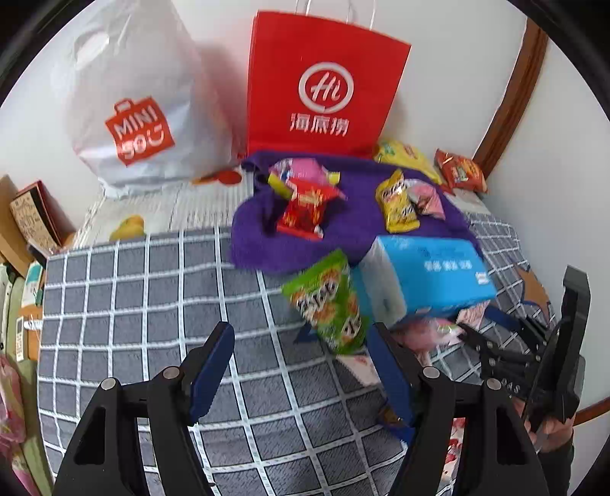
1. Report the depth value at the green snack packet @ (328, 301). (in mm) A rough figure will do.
Around 192 millimeters
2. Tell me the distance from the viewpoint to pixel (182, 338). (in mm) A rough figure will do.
Around 186 millimeters
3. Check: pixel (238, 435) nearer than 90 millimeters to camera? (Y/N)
N
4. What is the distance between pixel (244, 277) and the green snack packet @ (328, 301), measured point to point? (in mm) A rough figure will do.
Around 94 millimeters
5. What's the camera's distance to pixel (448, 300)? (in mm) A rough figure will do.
Around 191 millimeters
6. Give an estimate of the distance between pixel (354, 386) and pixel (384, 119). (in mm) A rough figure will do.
Around 389 millimeters
